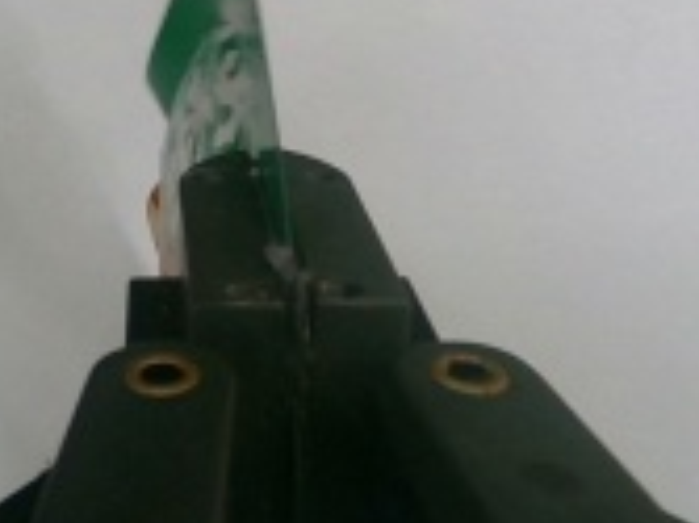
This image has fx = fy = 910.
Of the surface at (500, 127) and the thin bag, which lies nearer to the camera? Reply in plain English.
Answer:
The thin bag is closest.
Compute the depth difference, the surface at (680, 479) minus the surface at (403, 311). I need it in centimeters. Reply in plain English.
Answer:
The surface at (680, 479) sits 23.2 cm further back.
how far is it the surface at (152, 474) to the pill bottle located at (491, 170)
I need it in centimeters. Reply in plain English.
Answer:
I don't see any pill bottle in this image.
